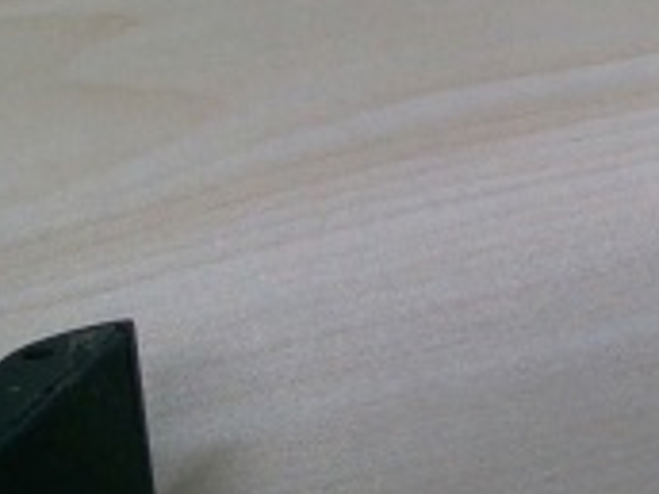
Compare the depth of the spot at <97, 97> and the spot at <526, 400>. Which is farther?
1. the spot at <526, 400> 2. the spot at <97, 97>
2
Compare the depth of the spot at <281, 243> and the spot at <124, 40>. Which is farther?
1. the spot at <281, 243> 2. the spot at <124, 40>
2
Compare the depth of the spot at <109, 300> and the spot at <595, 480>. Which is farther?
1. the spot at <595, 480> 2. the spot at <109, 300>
2
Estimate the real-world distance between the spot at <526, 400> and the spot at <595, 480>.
0.5 inches
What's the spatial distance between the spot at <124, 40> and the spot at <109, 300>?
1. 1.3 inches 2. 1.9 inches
2
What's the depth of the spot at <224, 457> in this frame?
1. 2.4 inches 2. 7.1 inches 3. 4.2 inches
3
